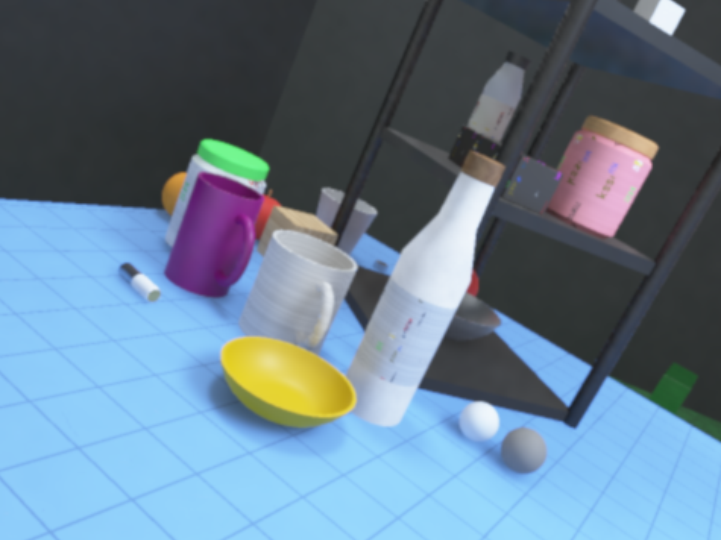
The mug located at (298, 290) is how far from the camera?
59.2cm

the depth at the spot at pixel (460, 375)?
70.5cm

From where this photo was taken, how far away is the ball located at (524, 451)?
56.3cm

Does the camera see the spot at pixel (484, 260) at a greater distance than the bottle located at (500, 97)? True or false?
true

